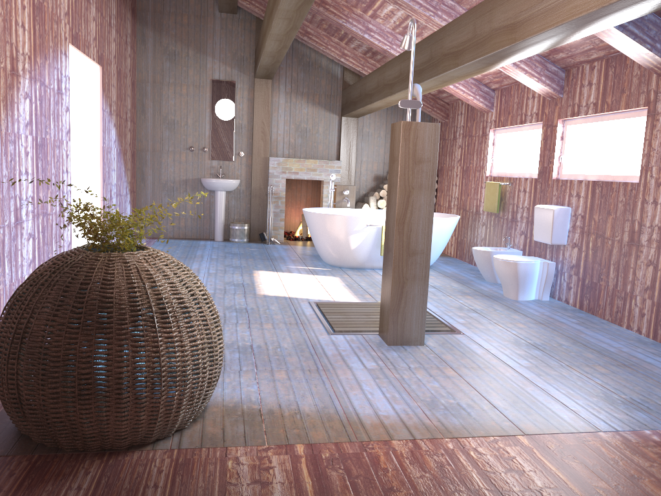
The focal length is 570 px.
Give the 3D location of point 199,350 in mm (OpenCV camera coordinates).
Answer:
(-547, 428, 2393)

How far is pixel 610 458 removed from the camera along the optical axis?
2413mm

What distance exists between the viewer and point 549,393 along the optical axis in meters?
3.11

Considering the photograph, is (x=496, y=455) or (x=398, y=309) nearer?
(x=496, y=455)

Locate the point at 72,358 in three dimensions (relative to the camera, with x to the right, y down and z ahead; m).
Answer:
(-0.96, 0.41, 2.12)

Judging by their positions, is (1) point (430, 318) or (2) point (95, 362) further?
(1) point (430, 318)

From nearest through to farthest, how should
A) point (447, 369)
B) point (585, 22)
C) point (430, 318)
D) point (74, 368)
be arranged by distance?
point (74, 368) → point (585, 22) → point (447, 369) → point (430, 318)

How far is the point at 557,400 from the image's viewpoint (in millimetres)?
3019

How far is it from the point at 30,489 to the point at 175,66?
7.49 m

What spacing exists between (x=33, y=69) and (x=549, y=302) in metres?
4.79

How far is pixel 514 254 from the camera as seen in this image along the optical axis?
623 centimetres

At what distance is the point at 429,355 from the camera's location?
367cm

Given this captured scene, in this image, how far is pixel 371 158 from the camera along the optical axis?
30.1ft

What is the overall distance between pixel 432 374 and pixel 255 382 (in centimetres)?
103

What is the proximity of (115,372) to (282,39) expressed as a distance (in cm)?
460

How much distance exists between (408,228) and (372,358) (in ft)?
2.86

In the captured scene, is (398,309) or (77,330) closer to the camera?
(77,330)

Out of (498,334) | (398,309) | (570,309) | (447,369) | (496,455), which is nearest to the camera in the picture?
(496,455)

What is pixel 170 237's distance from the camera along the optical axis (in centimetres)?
880

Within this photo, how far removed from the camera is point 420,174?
146 inches

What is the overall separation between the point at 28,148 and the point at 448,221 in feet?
14.8

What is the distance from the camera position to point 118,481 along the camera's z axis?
6.77 feet

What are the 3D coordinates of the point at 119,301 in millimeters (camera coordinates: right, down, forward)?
(-820, 207, 2228)
